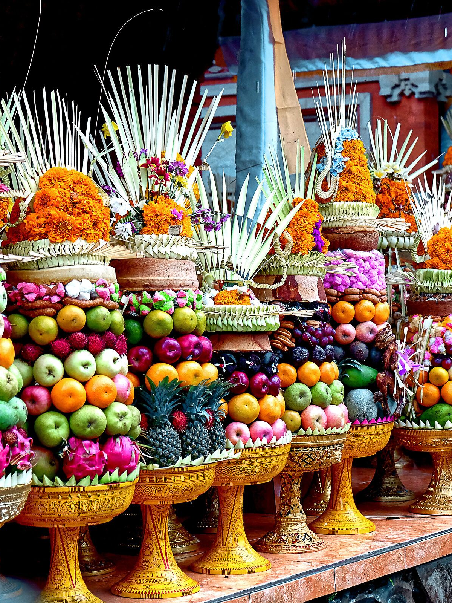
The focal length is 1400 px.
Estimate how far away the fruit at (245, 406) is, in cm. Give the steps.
Edges: (228, 408), (259, 408)
Physical size ≈ 8.1 cm
Apparent size = 259 − 228 = 31 px
Depth = focal length × physical size ÷ apparent size = 1400 × 8.1 ÷ 31 = 365.8 cm
